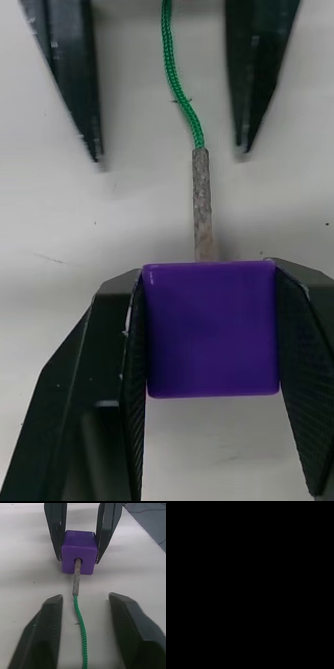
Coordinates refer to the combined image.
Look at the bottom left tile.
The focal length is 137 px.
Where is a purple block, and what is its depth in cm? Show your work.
Position in the image: (79, 551)
Edge pixels: (61, 551), (97, 553)
Apparent size = √((97 - 61)² + (553 - 551)²) = 36 px
True size ≈ 2.8 cm
Distance = focal length × true size / apparent size = 137 × 2.8 / 36 = 10.7 cm
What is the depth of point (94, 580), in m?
0.122
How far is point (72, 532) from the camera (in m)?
0.122
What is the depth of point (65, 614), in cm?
10.0
